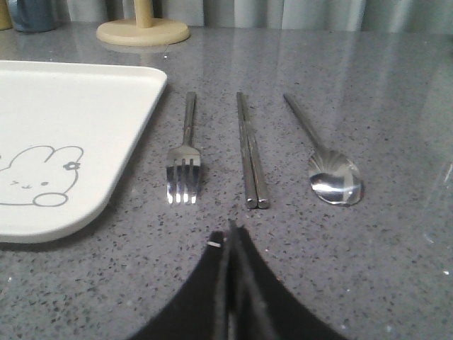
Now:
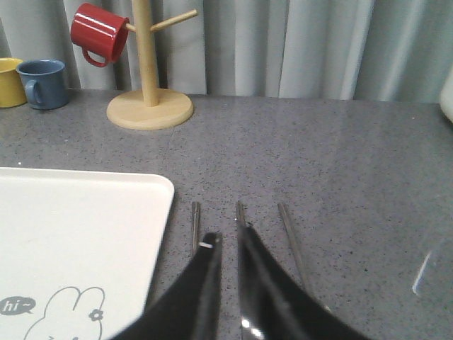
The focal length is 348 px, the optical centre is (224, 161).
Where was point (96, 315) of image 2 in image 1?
[72, 166]
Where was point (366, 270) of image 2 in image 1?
[387, 139]
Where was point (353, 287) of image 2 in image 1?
[373, 151]
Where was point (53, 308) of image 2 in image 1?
[21, 161]
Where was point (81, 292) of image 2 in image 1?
[56, 149]
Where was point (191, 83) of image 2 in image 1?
[188, 15]
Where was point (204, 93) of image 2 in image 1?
[201, 24]
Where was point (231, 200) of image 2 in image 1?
[230, 92]
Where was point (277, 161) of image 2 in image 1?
[282, 67]
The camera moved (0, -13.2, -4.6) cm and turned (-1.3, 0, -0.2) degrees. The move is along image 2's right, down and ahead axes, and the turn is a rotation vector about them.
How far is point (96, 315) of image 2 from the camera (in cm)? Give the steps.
In image 1: (72, 166)
Lens distortion: small
With the camera's turn undone = (72, 166) rotated by (1.3, 0, 0.2) degrees = (72, 158)
Parallax in y = 158 - 315 = -157 px
Pixels from centre = 158 - 161 = -3 px
Depth = (focal length * move down - pixels from centre * move ahead) / parallax = (348 * (-13.2) - (-3) * (-4.6)) / (-157) = (-4593.6 - 13.8) / (-157) = -4607.4 / (-157) = 29.3 cm
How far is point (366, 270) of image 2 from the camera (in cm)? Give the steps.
In image 1: (387, 139)
Lens distortion: small
With the camera's turn undone = (387, 139) rotated by (1.3, 0, 0.2) degrees = (387, 132)
Parallax in y = 132 - 270 = -138 px
Pixels from centre = 132 - 161 = -29 px
Depth = (focal length * move down - pixels from centre * move ahead) / parallax = (348 * (-13.2) - (-29) * (-4.6)) / (-138) = (-4593.6 - 133.4) / (-138) = -4727 / (-138) = 34.3 cm
